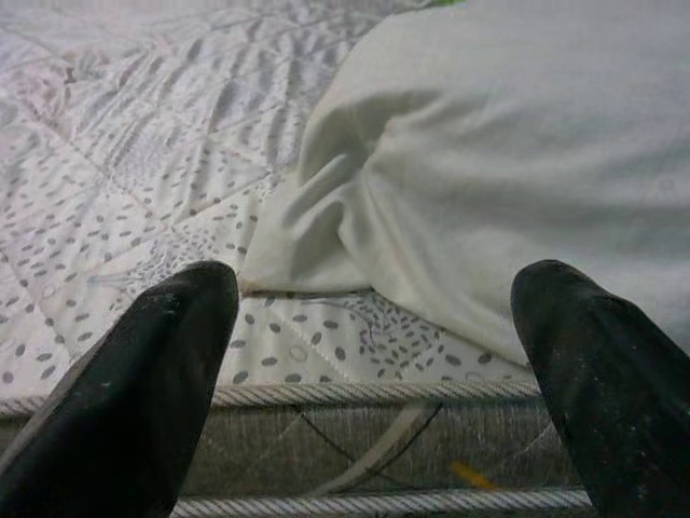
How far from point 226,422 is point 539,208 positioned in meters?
0.185

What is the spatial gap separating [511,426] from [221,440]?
14.8cm

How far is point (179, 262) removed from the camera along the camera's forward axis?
0.295 meters

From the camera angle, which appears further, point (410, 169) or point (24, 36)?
point (24, 36)

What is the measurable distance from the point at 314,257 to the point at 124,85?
0.406m

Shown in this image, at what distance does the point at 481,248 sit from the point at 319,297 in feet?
0.329

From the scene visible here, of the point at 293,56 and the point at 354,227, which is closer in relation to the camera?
the point at 354,227

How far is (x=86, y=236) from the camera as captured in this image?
1.052ft

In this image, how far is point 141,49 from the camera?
1.999 feet

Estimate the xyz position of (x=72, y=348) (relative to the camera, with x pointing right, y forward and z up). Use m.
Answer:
(-0.158, 0.251, -0.052)

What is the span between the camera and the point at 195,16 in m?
0.703

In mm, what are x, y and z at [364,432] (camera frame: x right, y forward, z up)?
(9, 222, -88)

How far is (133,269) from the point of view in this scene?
29.4cm

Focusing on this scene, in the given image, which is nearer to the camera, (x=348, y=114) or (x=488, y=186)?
(x=488, y=186)

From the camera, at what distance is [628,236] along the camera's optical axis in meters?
0.183

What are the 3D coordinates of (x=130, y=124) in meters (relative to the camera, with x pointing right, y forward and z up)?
(-0.220, 0.444, 0.136)

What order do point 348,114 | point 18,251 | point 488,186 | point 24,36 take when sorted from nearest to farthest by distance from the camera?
1. point 488,186
2. point 348,114
3. point 18,251
4. point 24,36

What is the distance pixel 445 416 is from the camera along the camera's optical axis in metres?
0.220

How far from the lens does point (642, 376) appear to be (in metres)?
0.062

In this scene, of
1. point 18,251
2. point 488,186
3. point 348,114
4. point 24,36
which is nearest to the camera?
point 488,186

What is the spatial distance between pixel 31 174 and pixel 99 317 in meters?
0.209

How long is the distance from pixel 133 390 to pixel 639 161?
0.656 ft

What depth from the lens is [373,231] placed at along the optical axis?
0.264 metres
